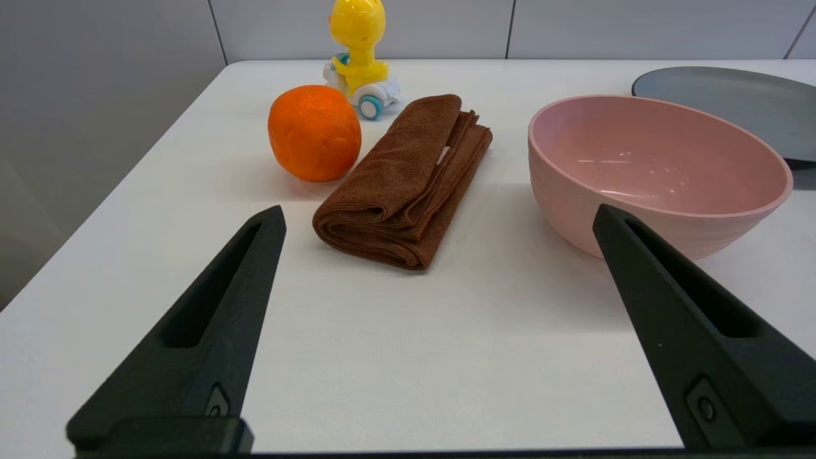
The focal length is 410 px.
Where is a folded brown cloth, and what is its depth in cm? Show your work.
Position in the image: (405, 182)
Edges: (365, 157), (459, 204)
Size in the image = √((459 - 365)² + (204 - 157)²) = 105 px
Actual size ≈ 8.3 cm
Distance from the camera = focal length · actual size / size in the image = 410 · 8.3 / 105 = 32.4 cm
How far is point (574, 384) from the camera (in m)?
0.215
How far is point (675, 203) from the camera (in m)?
0.302
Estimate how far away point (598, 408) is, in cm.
20.6
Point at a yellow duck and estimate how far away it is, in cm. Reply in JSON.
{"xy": [361, 55], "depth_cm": 41.6}
